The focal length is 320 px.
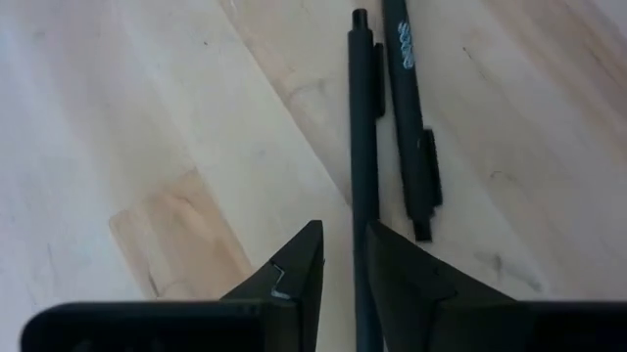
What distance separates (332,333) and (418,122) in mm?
88

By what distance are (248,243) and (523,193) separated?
4.42 inches

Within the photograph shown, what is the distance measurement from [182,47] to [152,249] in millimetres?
91

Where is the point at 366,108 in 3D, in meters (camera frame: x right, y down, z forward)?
(0.020, -0.028, 0.125)

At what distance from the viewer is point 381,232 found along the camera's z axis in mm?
95

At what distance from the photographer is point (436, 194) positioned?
0.400ft

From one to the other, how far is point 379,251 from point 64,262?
0.132m

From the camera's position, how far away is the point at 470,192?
12.7 centimetres

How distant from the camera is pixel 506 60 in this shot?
13.5cm

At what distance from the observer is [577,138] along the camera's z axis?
128mm

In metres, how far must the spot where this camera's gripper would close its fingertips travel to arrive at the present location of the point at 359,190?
0.020

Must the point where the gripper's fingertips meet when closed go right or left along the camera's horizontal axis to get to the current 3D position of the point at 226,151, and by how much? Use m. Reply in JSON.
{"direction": "left", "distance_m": 0.048}

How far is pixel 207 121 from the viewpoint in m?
0.138

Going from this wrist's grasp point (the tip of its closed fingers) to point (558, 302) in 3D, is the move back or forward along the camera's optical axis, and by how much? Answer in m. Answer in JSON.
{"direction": "back", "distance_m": 0.074}

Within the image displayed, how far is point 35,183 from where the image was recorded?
138mm

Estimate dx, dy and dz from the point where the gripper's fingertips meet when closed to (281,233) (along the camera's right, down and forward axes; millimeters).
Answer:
(-24, 3, 19)

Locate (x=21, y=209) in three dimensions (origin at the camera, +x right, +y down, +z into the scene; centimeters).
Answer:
(-12.8, 1.3, 13.6)

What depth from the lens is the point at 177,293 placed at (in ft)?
0.416

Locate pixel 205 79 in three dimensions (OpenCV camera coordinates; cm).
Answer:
(-4.9, -4.4, 14.1)

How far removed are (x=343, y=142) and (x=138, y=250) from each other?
9.6 cm

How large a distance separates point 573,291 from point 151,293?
164mm

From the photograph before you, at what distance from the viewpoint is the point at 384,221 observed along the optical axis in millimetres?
125
